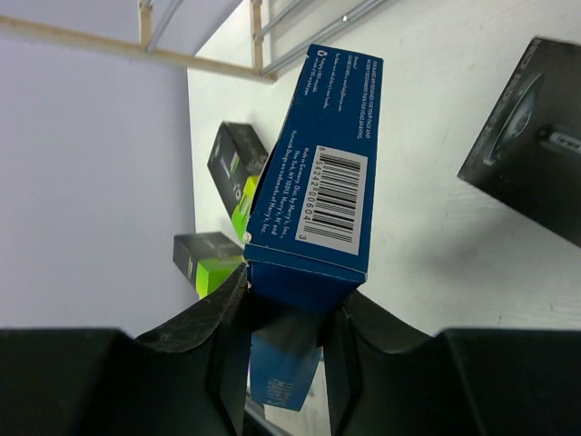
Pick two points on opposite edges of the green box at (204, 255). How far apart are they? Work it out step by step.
Actual size: about 10.8 cm
Edge pixels: (182, 272), (228, 238)
Size in pixels = sqrt((228 - 182)^2 + (272 - 238)^2) = 57 px
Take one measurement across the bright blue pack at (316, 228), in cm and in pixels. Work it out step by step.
Actual size: about 3.2 cm
Edge pixels: (249, 220), (369, 235)
Size in pixels = sqrt((369 - 249)^2 + (235 - 220)^2) = 121 px
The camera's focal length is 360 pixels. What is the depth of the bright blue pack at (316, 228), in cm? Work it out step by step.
Depth = focal length * actual size / size in pixels = 360 * 3.2 / 121 = 9.5 cm
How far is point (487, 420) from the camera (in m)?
0.028
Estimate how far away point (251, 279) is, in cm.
10.1
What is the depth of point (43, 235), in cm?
72.6
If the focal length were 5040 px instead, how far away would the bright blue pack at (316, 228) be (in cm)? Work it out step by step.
Depth = focal length * actual size / size in pixels = 5040 * 3.2 / 121 = 133.3 cm
